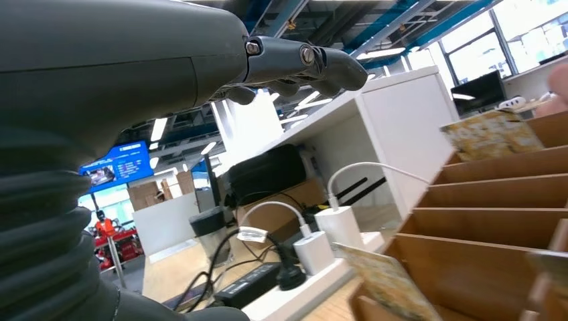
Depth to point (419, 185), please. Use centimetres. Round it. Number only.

43

